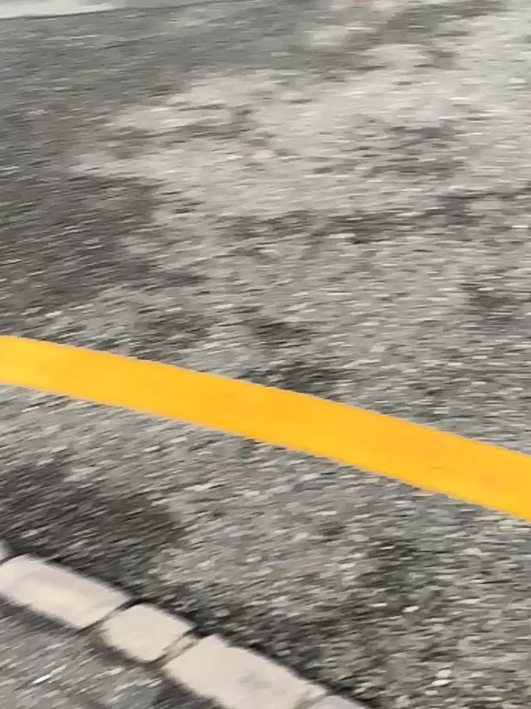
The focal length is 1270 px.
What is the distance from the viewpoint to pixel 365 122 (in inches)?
141

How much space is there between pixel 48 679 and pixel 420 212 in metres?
1.63

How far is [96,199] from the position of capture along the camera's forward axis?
3.35 m

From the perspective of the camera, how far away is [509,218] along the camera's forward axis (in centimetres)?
295

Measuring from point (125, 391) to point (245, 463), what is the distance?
356mm

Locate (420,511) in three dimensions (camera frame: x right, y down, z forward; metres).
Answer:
(0.25, 0.26, 2.06)

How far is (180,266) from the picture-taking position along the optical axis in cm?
295

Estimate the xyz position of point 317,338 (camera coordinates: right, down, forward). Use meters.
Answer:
(0.11, -0.03, 2.58)

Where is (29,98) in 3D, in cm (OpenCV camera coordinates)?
(-76, -83, 415)

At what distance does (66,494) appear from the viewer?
222 cm

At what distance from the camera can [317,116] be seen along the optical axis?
3.68m

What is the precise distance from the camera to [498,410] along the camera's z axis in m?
2.27

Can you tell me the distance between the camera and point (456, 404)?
2.30 metres

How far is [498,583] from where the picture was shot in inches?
74.1
